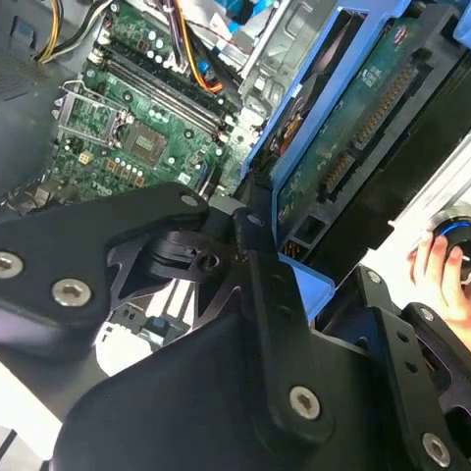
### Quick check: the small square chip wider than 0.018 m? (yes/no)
yes

